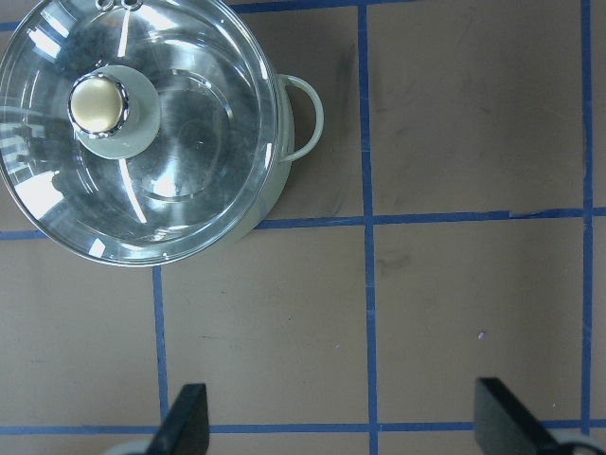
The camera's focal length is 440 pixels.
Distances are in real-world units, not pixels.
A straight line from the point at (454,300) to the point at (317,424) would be 8.4 inches long.
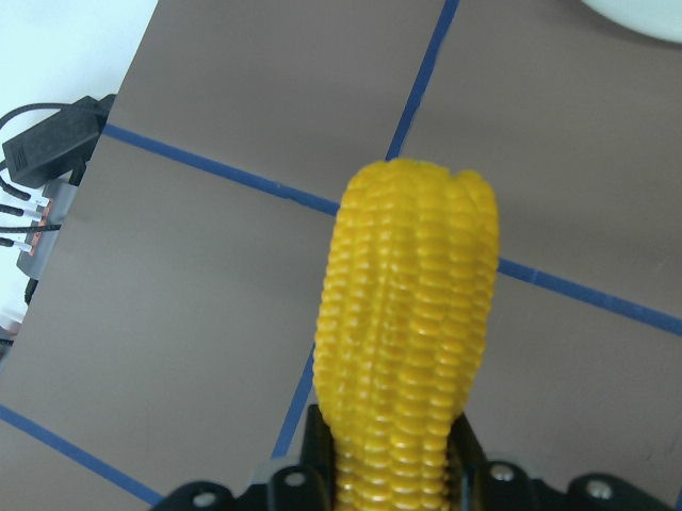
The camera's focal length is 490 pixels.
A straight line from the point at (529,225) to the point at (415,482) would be 9.4 inches long.
